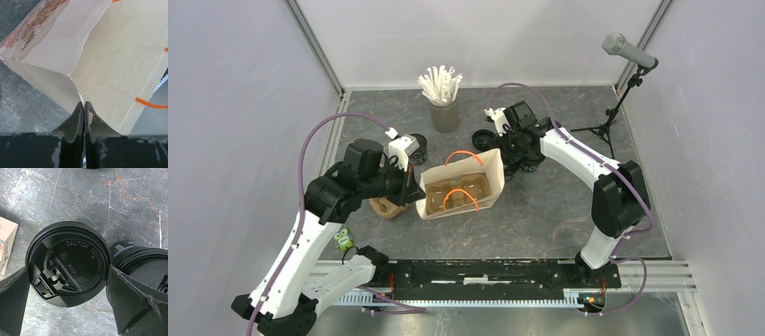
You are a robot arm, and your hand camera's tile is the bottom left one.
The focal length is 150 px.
From where this photo was taken, how far away is point (66, 177)?
Around 210 mm
From where this photo was taken, how far away is point (159, 180)?
Around 222 mm
From where this photo was taken, how far away is the coffee cup at pixel (68, 264)?
Around 143 mm
